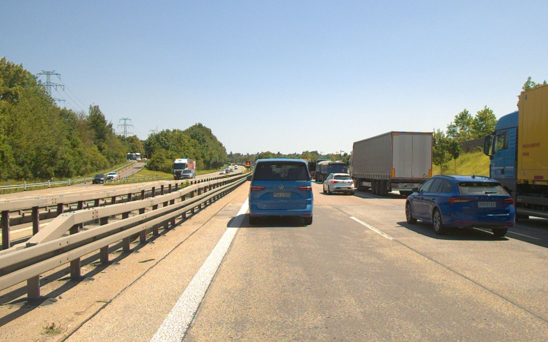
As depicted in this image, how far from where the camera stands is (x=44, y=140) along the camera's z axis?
253 ft

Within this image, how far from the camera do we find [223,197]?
30.0 m

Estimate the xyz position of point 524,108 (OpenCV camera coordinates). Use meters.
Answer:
(7.72, -1.84, 15.83)

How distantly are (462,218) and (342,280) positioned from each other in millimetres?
5664

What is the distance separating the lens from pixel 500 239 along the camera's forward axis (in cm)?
1189

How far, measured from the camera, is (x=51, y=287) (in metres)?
6.91

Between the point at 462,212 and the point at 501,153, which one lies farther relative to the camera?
the point at 501,153

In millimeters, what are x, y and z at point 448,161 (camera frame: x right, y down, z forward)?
(22293, -1144, 65675)

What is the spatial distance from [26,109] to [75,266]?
7775 cm

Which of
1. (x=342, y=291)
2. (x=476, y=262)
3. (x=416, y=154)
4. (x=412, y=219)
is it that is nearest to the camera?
(x=342, y=291)

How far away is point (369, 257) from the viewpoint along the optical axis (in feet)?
30.3

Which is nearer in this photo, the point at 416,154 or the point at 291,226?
the point at 291,226

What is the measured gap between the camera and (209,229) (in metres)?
14.2

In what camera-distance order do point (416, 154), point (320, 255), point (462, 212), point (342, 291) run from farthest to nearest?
1. point (416, 154)
2. point (462, 212)
3. point (320, 255)
4. point (342, 291)

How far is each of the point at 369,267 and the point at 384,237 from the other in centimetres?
412

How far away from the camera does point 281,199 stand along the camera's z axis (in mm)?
14369

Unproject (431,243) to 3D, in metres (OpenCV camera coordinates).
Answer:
(3.47, 1.51, 11.30)

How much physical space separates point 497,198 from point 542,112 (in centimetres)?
453

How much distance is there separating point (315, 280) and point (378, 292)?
1.04m

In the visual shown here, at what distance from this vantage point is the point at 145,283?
731 centimetres

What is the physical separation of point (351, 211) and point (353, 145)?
1009 inches

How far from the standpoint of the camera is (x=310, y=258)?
911cm

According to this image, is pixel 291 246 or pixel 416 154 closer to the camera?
pixel 291 246
